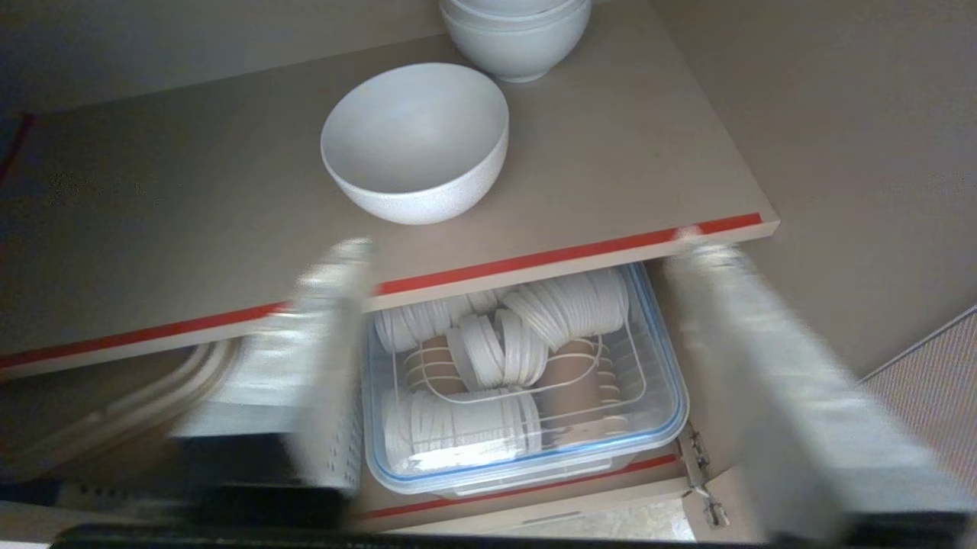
| measured depth of the dish | 14 inches |
| breadth of the dish | 5 inches |
